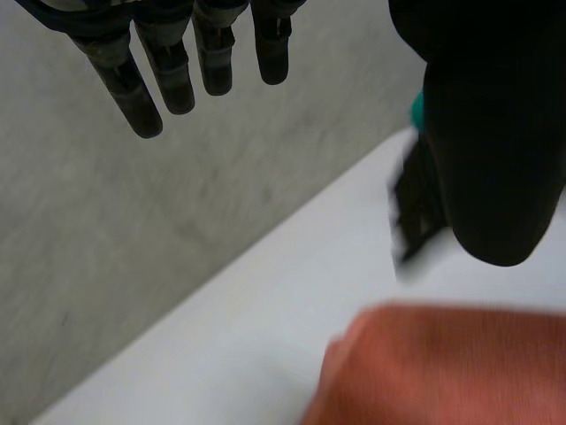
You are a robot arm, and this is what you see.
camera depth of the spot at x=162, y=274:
62.3 centimetres
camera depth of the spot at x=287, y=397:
31.8 centimetres
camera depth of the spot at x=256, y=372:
36.8 centimetres
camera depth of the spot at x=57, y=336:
53.8 centimetres
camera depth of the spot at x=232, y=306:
52.6 centimetres
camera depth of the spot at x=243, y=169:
70.7 centimetres
